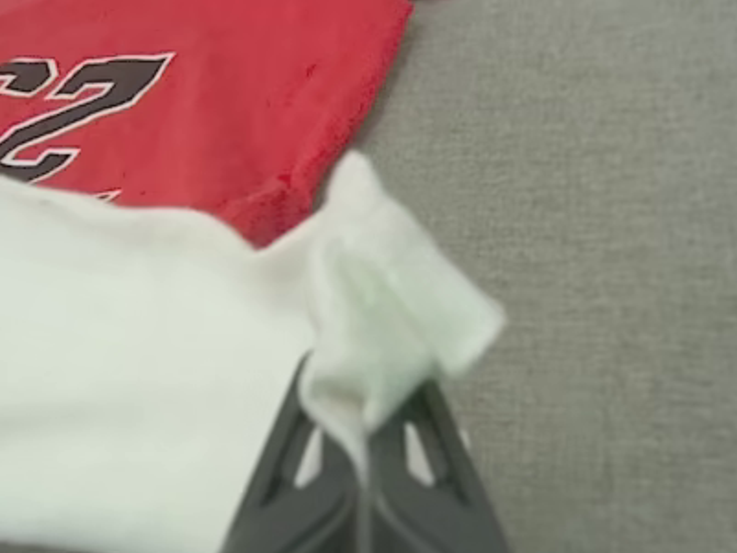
dist the point at 449,41 to the point at 56,114 (mm): 139
dist the point at 250,65 to the point at 660,322 (mm): 170
dist the point at 712,285 to the point at 651,320 (mm): 16
camera depth of the point at 651,320 (mm): 198
measured depth of the point at 250,65 (mm): 304
range to the point at 517,454 (mm): 182
